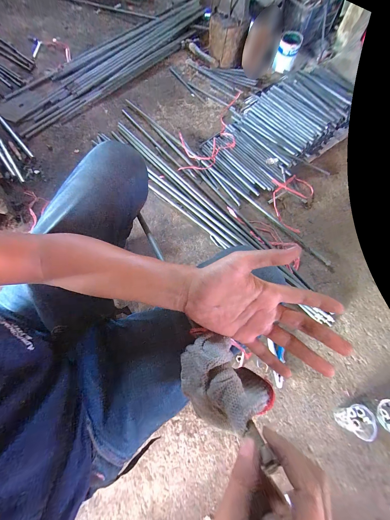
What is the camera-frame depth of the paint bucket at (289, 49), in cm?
100.9
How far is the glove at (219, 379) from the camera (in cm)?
22.2
